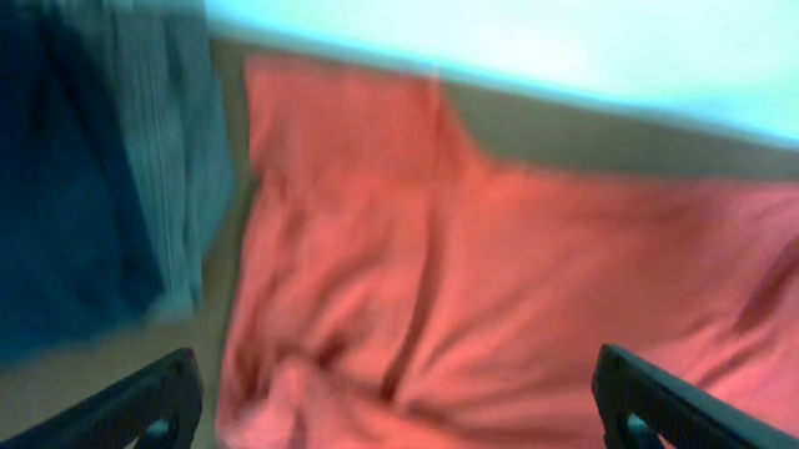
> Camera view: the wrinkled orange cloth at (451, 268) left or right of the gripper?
Pretty sure it's right.
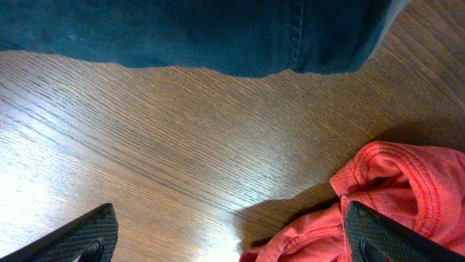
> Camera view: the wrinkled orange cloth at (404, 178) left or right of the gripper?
Pretty sure it's right.
